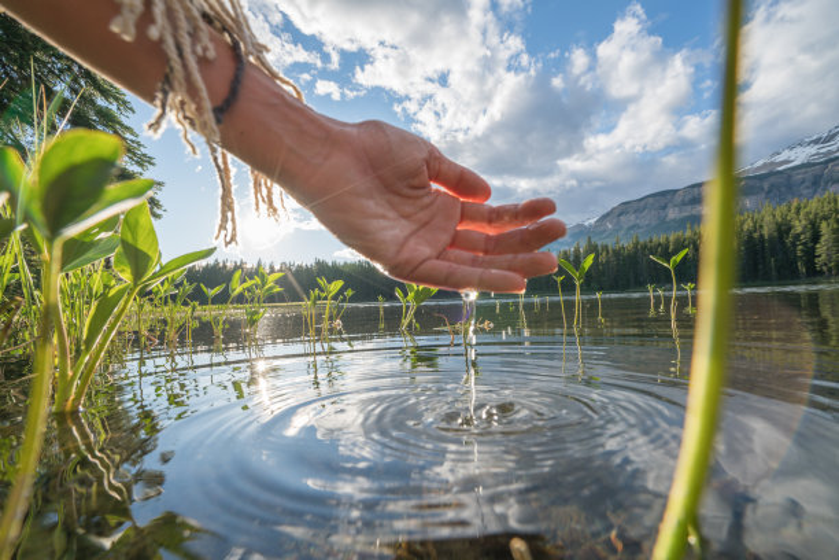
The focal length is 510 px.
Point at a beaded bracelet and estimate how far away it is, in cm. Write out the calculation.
Pixel: (233, 81)
Edge pixels: (220, 125), (237, 40)
Apparent size = √((237 - 220)² + (125 - 40)²) = 87 px
Actual size ≈ 5.9 cm
Distance = focal length × actual size / apparent size = 510 × 5.9 / 87 = 34.6 cm
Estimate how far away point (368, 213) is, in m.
0.422
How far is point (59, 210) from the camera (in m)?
0.211
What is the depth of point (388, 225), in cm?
43.2
